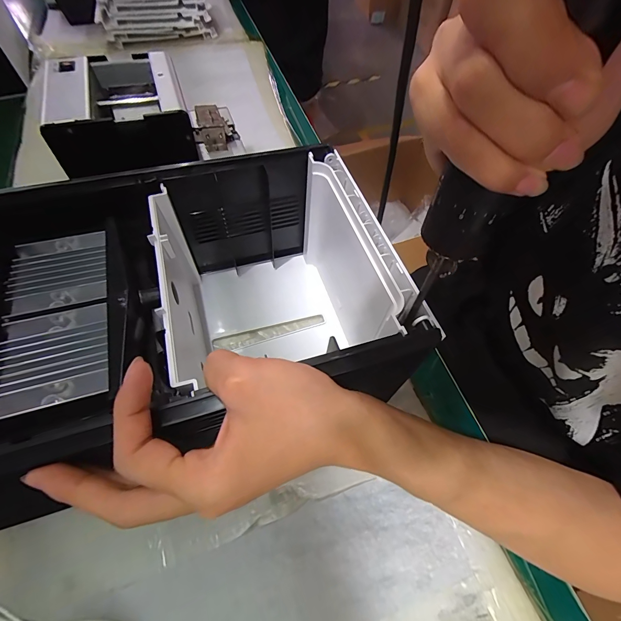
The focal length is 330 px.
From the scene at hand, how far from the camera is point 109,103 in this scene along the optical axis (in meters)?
0.334

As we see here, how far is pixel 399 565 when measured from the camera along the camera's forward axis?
0.820ft

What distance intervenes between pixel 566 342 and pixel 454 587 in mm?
198

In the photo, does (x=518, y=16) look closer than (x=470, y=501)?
Yes

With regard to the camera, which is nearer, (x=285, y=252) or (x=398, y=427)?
(x=398, y=427)

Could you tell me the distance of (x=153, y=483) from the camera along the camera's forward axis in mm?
144

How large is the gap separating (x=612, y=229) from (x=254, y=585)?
0.335 metres

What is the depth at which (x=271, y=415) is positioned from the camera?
15.3 centimetres

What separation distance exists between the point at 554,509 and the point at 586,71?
8.19 inches

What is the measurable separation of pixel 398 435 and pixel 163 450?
112 mm

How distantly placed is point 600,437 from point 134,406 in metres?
0.311

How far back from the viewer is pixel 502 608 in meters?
0.238

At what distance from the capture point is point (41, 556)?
0.796 feet

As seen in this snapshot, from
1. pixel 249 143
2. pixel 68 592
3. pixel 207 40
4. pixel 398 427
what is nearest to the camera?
pixel 398 427

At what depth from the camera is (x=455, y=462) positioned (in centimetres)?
17.7

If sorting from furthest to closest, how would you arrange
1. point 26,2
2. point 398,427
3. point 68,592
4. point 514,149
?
1. point 26,2
2. point 68,592
3. point 398,427
4. point 514,149

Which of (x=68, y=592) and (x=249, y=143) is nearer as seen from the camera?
(x=68, y=592)

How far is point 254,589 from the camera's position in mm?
238

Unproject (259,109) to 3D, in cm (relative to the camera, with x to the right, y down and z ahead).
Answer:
(-8.7, -34.5, 56.9)

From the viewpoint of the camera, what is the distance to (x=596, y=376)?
0.225 m

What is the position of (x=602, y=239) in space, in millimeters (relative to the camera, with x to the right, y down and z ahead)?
(182, -44, 206)

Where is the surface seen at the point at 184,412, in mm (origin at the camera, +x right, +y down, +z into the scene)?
(-65, 53, 171)

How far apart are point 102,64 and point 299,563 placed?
0.507m
